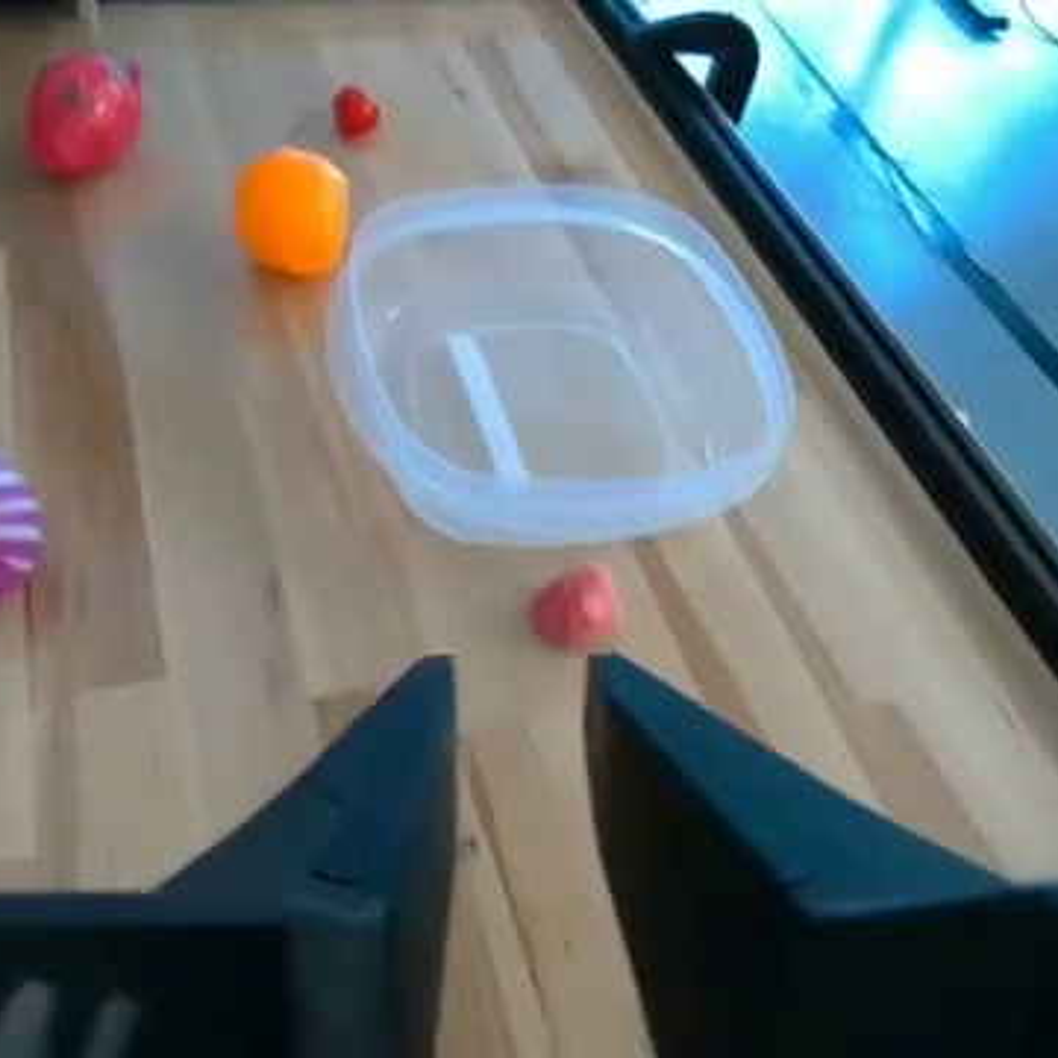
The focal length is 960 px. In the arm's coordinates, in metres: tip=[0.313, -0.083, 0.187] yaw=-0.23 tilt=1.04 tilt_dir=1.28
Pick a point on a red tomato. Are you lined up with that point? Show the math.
Red tomato: at (86, 89)
Going straight down, the gripper lands at: (406, 1048)
Error right in the image ≈ -0.165 m
Error up in the image ≈ 0.378 m
Image right, in the arm's axes = (cos(yaw), sin(yaw)) = (cos(-0.23), sin(-0.23)) = (0.974, -0.228)
Image up, in the arm's axes = (-sin(yaw), cos(yaw)) = (0.228, 0.974)
Move = error right × image right + error up × image up = -0.165 × (0.974, -0.228) + 0.378 × (0.228, 0.974) = (-0.075, 0.406) m
Goal = tip + move = (0.313, -0.083) + (-0.075, 0.406) = (0.238, 0.323) m
Length of the move = √((-0.075)² + 0.406²) = 0.413 m
Lined up (within 0.02 m)? 0.413 ≥ 0.02, so no
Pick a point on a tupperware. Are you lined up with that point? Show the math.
Tupperware: at (562, 386)
Going straight down, the gripper lands at: (406, 1048)
Error right in the image ≈ 0.059 m
Error up in the image ≈ 0.259 m
Image right, in the arm's axes = (cos(yaw), sin(yaw)) = (cos(-0.23), sin(-0.23)) = (0.974, -0.228)
Image up, in the arm's axes = (-sin(yaw), cos(yaw)) = (0.228, 0.974)
Move = error right × image right + error up × image up = 0.059 × (0.974, -0.228) + 0.259 × (0.228, 0.974) = (0.117, 0.239) m
Goal = tip + move = (0.313, -0.083) + (0.117, 0.239) = (0.430, 0.156) m
Length of the move = √(0.117² + 0.239²) = 0.266 m
Lined up (within 0.02 m)? 0.266 ≥ 0.02, so no
